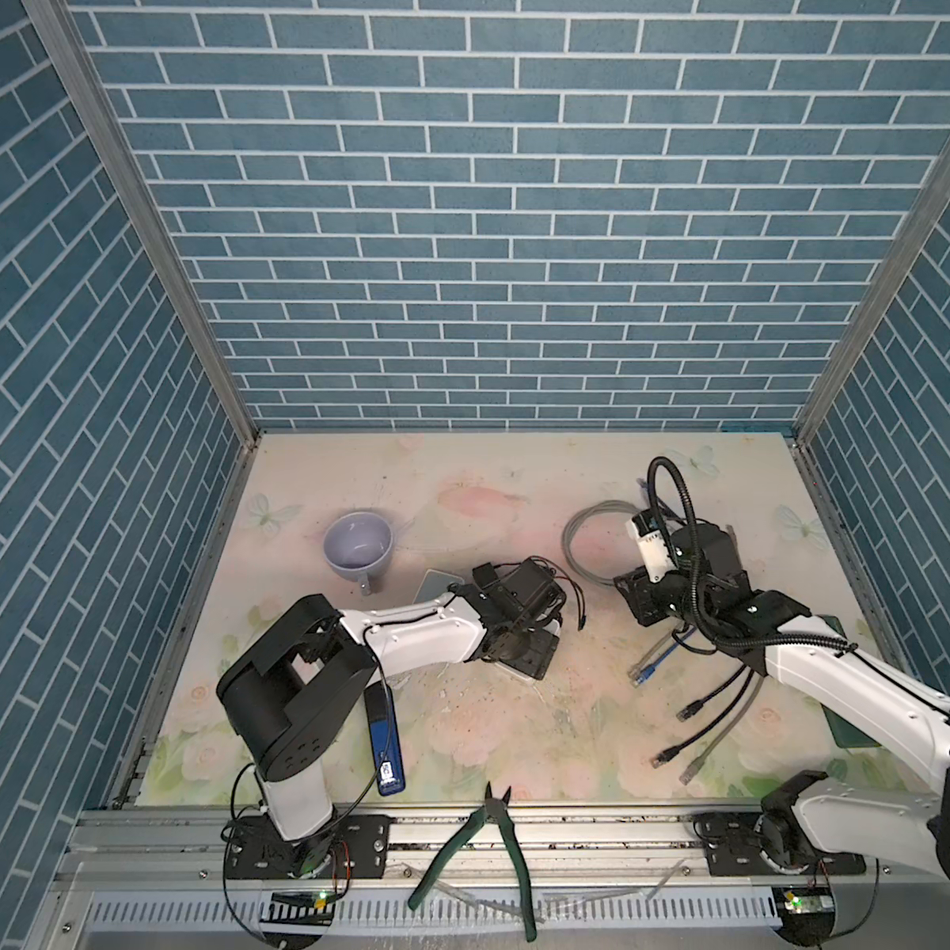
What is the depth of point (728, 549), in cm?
65.2
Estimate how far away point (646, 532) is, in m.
0.757
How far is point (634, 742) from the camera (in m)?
0.842
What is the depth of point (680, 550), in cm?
67.0
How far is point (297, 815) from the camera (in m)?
0.605
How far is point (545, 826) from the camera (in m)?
0.783
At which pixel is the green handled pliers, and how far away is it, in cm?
(493, 807), 78.0 cm
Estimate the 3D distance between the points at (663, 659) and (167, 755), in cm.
74.3
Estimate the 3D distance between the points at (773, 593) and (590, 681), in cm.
35.8
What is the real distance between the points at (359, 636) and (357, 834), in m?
0.415
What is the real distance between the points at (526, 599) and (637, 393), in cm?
64.1
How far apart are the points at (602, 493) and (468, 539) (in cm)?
28.0
